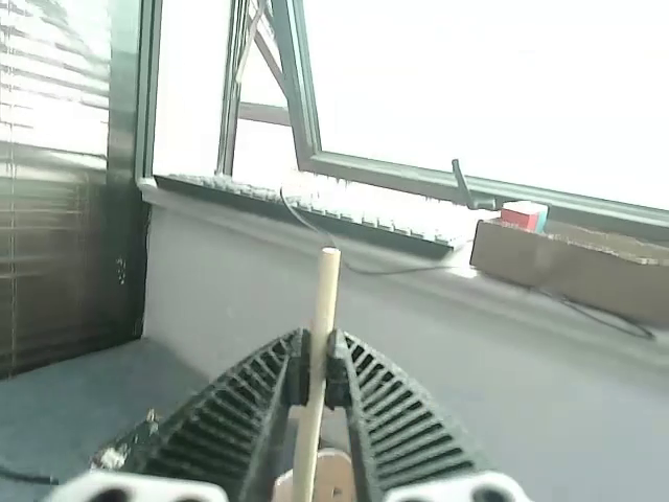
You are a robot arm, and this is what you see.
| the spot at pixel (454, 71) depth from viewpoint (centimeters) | 77.3 |
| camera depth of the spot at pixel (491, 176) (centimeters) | 81.6 |
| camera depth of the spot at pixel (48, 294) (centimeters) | 67.7 |
